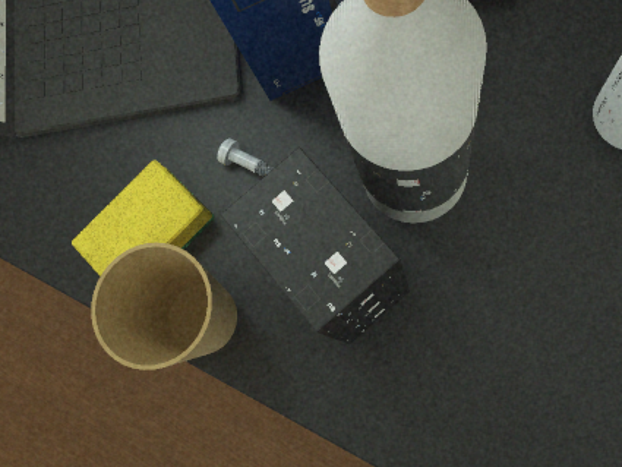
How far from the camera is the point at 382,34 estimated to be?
1.035 feet

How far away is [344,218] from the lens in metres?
0.42

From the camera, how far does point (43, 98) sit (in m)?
0.65

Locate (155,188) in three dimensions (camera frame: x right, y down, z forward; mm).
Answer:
(-130, -38, 589)

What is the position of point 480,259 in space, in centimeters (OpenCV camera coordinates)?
(13.7, 2.1, 56.7)

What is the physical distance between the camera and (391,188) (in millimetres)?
481

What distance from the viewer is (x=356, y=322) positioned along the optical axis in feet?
1.63

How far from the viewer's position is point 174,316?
597 millimetres

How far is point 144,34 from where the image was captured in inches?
25.50

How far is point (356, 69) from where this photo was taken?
0.34m

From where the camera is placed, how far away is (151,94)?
0.63 metres
